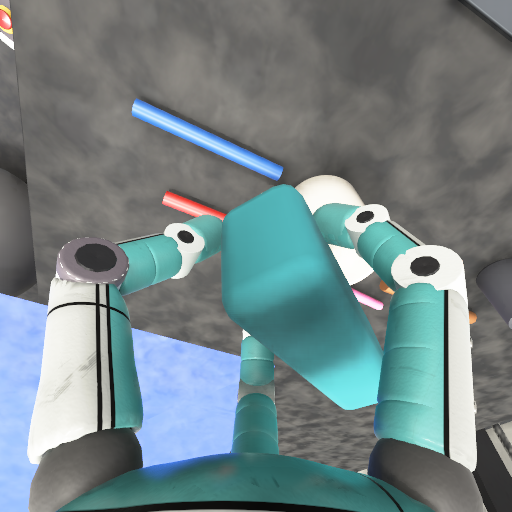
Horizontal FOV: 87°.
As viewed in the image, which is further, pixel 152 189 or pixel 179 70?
pixel 152 189

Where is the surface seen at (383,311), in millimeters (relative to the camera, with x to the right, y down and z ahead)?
(206, 90, 438)

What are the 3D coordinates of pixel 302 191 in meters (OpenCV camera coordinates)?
(0.048, -0.067, 0.281)

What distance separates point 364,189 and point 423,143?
0.07m

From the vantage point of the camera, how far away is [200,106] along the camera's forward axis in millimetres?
255

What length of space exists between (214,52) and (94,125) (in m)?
0.14

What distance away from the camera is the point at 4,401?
500 mm

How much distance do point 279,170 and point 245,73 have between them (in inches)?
3.52

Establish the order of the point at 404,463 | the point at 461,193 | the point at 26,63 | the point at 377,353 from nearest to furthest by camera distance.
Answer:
the point at 404,463, the point at 377,353, the point at 26,63, the point at 461,193

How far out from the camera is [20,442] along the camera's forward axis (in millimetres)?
534

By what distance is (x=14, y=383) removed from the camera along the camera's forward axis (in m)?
0.49

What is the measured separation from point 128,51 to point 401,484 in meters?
0.31

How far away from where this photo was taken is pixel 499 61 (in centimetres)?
22.8

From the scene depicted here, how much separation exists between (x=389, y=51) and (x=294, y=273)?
25.5 centimetres

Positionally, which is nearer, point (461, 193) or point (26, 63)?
point (26, 63)

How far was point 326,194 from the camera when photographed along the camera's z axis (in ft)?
0.84

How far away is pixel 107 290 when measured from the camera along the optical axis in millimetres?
61

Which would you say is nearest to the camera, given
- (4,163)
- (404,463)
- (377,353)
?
(404,463)

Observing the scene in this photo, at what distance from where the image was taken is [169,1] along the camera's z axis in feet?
0.69

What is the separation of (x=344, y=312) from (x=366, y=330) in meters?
0.02

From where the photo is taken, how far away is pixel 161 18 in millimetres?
216

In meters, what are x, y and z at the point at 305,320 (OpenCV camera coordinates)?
(0.014, 0.018, 0.077)

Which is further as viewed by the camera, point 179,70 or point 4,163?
point 4,163
